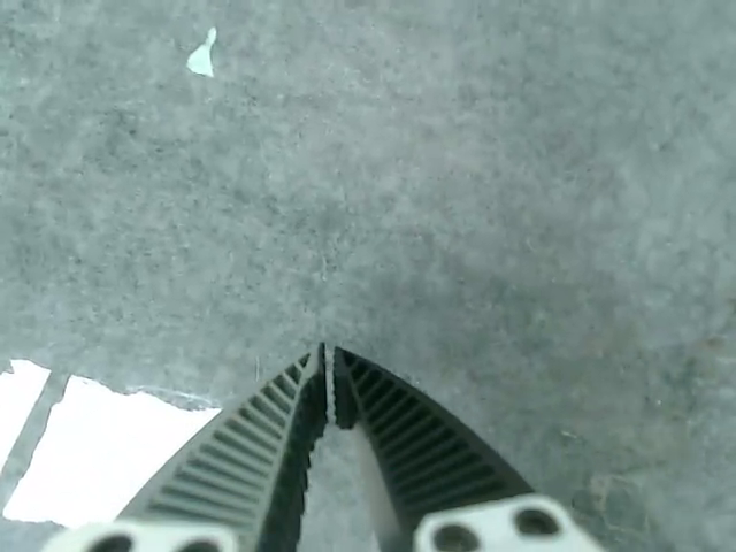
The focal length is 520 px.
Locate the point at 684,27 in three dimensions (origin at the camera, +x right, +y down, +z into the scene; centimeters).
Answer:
(11.2, -8.8, 18.3)

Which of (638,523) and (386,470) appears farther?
(638,523)

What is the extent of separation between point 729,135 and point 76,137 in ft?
0.722

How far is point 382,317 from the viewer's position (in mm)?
170

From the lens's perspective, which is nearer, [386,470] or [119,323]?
[386,470]

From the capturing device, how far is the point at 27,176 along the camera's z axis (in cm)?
16.3

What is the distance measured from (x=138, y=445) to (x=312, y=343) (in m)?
0.062

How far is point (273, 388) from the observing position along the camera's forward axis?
109 mm

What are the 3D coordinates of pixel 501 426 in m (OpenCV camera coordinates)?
(0.045, 0.049, 0.172)

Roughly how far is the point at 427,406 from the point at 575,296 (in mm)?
94

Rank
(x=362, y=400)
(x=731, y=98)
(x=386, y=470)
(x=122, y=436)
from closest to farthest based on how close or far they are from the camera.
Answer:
(x=386, y=470) < (x=362, y=400) < (x=122, y=436) < (x=731, y=98)

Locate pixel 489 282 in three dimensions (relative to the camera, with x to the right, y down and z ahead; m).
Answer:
(0.041, 0.002, 0.174)

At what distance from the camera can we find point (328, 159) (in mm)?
171

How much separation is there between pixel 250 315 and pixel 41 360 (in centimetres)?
6.5

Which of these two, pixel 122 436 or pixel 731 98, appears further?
pixel 731 98

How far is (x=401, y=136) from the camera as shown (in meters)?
0.173

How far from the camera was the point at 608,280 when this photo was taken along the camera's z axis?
6.97 inches

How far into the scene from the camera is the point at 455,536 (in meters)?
0.072

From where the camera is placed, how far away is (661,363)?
17.8 cm

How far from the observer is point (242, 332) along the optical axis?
16.7 centimetres

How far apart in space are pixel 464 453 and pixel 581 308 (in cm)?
10.4

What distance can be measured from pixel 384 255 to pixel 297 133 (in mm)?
49

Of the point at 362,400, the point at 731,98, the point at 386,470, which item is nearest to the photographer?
the point at 386,470
